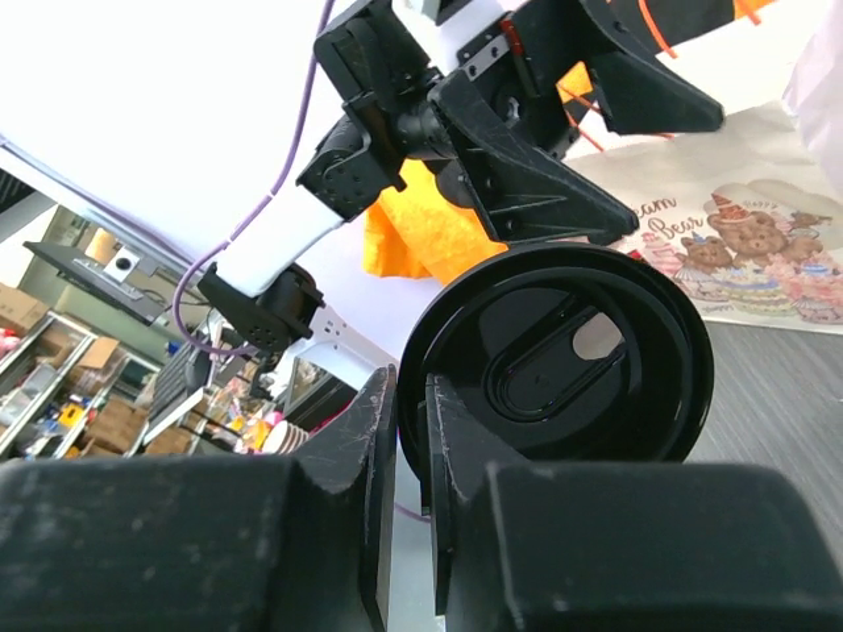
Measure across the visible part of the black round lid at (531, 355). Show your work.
True size ≈ 8.5 cm
Endpoints: (400, 363), (710, 346)
Size in pixels = sqrt((710 - 400)^2 + (363 - 346)^2) = 310 px
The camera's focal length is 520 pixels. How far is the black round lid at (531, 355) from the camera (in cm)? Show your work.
Distance from the camera = focal length * true size / size in pixels = 520 * 8.5 / 310 = 14.3 cm
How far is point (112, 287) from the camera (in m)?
0.84
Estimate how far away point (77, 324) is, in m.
3.86
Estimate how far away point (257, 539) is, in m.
0.04
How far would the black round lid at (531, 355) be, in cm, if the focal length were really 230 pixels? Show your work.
Distance from the camera = focal length * true size / size in pixels = 230 * 8.5 / 310 = 6.3 cm
